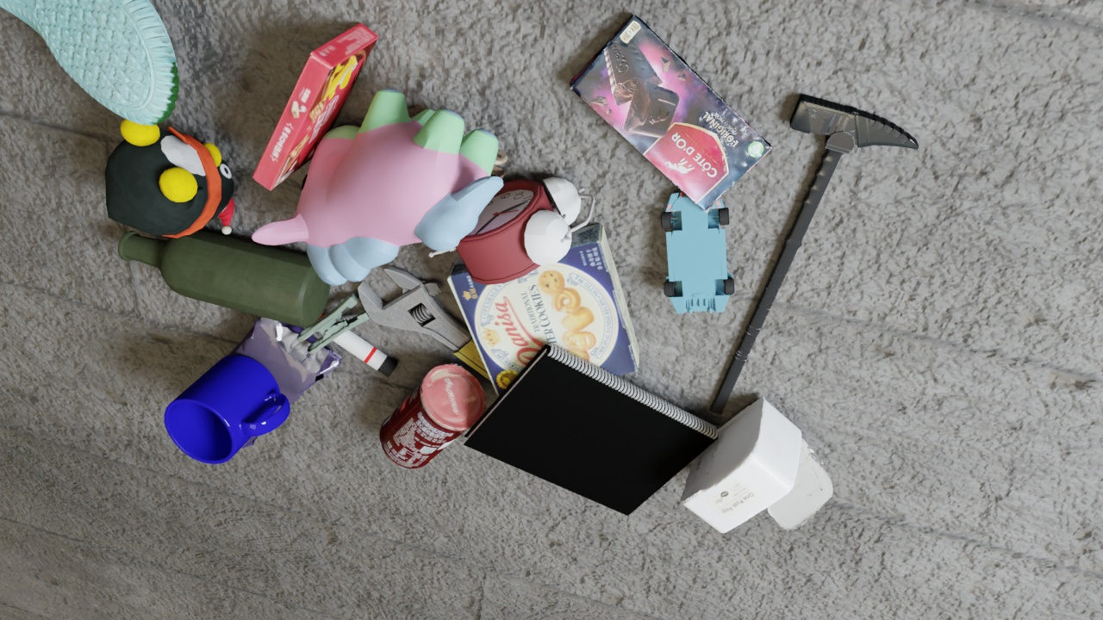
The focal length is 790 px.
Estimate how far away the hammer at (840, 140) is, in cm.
69.3
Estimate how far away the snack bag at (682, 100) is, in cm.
62.4
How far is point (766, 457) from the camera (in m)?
0.717
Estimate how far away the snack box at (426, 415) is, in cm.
83.2
